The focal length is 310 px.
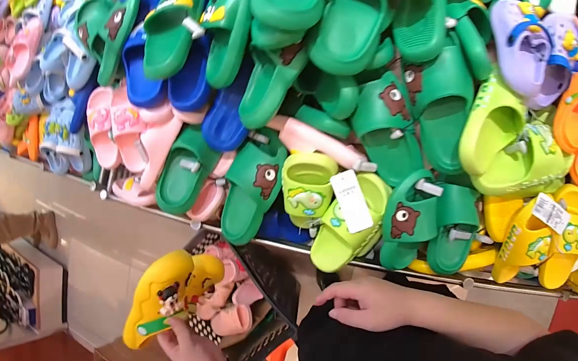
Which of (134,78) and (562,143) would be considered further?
(134,78)

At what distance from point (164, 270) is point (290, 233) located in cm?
30.0

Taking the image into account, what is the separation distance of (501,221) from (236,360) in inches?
38.99

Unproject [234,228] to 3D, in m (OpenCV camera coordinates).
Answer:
(-0.105, 0.092, 0.572)

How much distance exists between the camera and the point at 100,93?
583 mm

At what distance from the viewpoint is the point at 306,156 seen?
478 millimetres

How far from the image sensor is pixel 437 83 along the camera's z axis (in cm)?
37.4

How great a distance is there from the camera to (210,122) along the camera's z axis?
1.675ft

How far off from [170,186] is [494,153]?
575 millimetres

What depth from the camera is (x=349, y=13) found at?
37.1 cm

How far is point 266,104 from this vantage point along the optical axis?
42.4 cm

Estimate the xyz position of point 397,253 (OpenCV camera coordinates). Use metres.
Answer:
(0.185, 0.125, 0.487)

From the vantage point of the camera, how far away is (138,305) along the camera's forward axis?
391mm

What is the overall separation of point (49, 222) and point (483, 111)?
2818mm

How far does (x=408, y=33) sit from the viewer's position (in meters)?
0.365

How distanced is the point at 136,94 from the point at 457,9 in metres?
0.550

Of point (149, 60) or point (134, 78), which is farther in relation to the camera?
point (134, 78)

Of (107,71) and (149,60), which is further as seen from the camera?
(107,71)

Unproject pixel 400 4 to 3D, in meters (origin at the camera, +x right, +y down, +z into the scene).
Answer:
(0.164, -0.267, 0.378)

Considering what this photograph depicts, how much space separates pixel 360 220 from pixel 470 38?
326 millimetres

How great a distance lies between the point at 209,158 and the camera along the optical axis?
554 mm
